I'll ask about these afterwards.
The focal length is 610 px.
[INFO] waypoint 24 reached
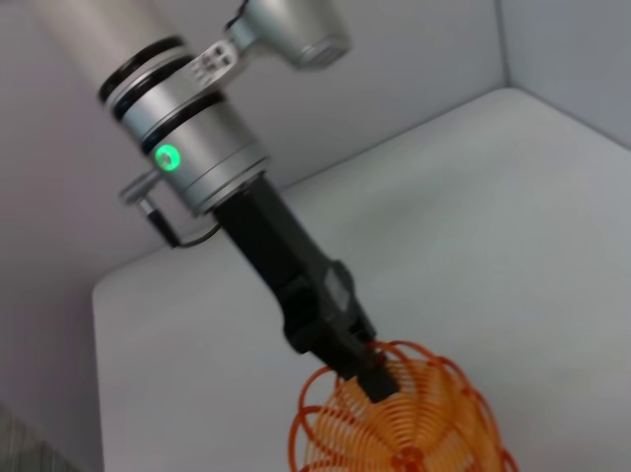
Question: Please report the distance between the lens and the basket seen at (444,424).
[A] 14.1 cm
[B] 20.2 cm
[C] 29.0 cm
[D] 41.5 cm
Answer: C

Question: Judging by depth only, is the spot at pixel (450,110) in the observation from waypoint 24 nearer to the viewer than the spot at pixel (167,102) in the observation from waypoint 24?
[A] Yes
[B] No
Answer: B

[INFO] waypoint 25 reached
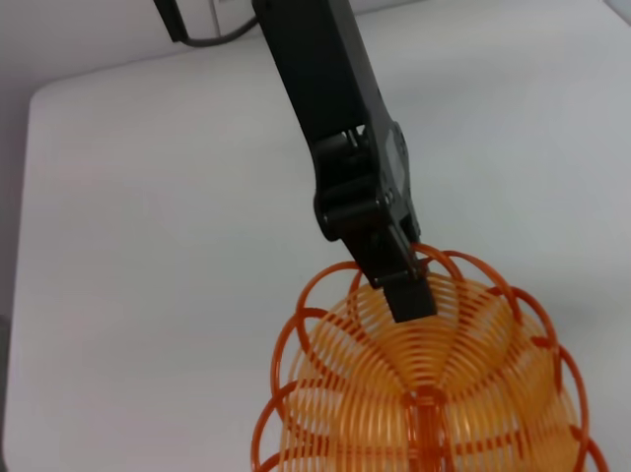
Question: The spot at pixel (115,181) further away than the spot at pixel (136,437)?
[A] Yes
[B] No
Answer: A

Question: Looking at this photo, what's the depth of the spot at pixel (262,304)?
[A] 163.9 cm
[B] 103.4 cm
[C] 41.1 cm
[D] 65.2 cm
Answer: C

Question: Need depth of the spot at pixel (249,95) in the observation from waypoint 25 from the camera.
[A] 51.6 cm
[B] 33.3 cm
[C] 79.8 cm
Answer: A

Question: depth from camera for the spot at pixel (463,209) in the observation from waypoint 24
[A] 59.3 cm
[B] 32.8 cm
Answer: A

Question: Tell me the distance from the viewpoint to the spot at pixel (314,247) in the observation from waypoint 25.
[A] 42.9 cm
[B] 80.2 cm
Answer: A

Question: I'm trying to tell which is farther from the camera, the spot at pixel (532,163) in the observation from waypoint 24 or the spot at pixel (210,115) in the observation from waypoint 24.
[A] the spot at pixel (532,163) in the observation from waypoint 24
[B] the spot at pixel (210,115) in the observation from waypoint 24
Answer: A

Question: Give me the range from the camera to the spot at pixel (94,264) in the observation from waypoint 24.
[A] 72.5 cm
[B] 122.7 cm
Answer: A

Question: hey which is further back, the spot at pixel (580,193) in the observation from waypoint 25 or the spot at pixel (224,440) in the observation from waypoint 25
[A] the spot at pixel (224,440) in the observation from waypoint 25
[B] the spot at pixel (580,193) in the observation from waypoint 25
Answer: B

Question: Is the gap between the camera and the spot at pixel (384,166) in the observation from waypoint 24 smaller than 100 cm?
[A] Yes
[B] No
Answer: A

